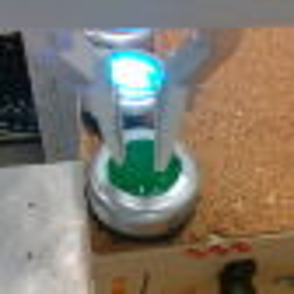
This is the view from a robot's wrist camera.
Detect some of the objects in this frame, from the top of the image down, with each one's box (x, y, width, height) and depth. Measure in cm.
silver round container: [84, 28, 70, 24]; 29.8 cm
black keyboard: [0, 32, 38, 108]; 206.4 cm
silver round container: [88, 130, 112, 108]; 20.7 cm
black plastic part: [220, 259, 36, 35]; 28.3 cm

